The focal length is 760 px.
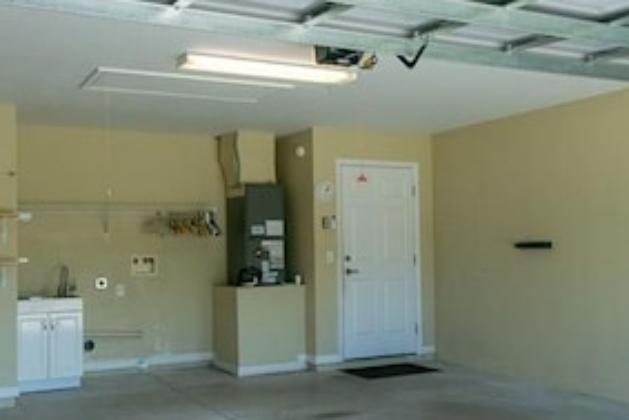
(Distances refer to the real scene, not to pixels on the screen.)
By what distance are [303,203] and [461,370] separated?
7.55 feet

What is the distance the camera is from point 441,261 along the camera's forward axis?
8.16 m

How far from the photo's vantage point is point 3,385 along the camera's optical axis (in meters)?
6.15

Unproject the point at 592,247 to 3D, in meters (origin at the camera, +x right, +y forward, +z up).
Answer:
(2.30, 6.28, -0.32)

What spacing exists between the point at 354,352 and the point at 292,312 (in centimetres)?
81

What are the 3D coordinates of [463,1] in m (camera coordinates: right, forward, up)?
(0.66, 3.36, 0.92)

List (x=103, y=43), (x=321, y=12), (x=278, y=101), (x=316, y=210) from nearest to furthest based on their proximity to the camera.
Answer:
(x=321, y=12), (x=103, y=43), (x=278, y=101), (x=316, y=210)

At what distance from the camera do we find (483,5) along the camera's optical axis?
3.36 meters

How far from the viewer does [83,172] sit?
7.50 m

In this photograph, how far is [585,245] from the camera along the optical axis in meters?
6.34

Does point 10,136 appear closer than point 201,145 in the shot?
Yes

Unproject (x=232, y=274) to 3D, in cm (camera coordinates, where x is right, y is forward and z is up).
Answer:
(-87, 800, -68)

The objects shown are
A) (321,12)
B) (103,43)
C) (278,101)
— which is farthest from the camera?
(278,101)

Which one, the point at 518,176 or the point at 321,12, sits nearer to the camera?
the point at 321,12

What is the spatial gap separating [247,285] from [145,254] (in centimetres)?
113

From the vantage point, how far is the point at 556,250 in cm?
662

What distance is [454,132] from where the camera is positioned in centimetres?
789

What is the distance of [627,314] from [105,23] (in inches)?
176

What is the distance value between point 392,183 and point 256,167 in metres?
1.45

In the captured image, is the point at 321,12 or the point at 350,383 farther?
the point at 350,383

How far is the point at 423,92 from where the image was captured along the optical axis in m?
5.92

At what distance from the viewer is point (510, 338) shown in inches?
281

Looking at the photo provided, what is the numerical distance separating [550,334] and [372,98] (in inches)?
103
